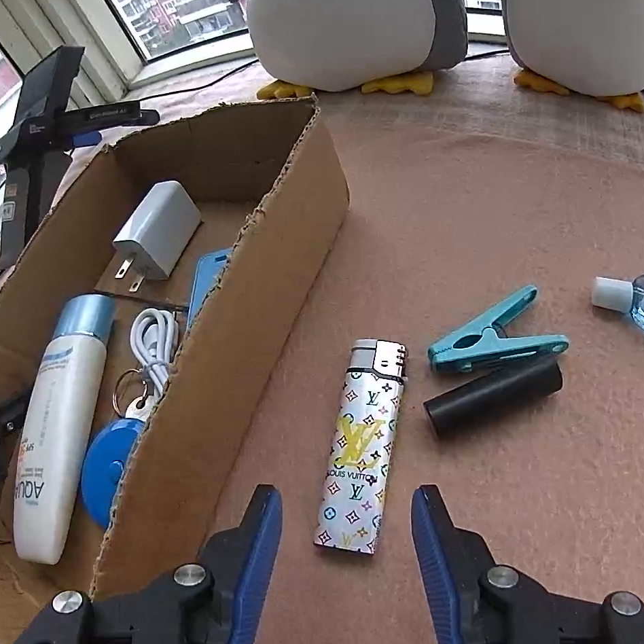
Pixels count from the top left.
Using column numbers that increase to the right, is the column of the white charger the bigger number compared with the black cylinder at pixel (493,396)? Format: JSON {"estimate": "no"}
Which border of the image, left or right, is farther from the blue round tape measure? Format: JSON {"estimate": "right"}
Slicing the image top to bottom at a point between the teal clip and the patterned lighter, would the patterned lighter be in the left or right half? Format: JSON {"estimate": "left"}
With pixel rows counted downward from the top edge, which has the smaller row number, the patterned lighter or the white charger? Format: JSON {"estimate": "the white charger"}
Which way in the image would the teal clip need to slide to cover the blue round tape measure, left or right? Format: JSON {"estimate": "left"}
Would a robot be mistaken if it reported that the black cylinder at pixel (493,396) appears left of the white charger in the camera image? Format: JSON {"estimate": "yes"}
